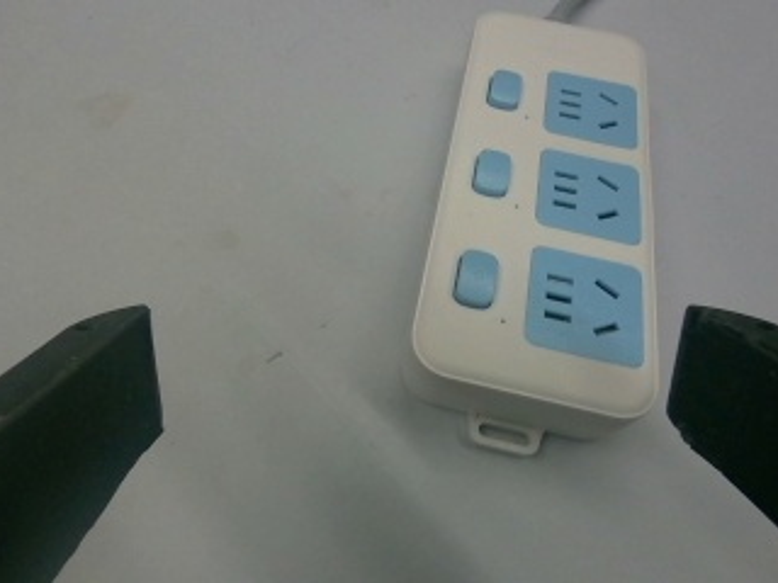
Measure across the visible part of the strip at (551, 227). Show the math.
Physical size ≈ 7.3 cm
Opposite edges: (430, 232), (651, 224)
Size in pixels = √((651 − 430)² + (232 − 224)²) = 221 px
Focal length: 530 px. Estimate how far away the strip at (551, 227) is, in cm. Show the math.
Distance from the camera = focal length × physical size / size in pixels = 530 × 7.3 / 221 = 17.5 cm
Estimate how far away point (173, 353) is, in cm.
17.4
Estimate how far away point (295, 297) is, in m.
0.186
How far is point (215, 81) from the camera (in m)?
0.235
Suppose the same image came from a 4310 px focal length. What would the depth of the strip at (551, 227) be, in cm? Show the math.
Distance from the camera = focal length × physical size / size in pixels = 4310 × 7.3 / 221 = 142.4 cm
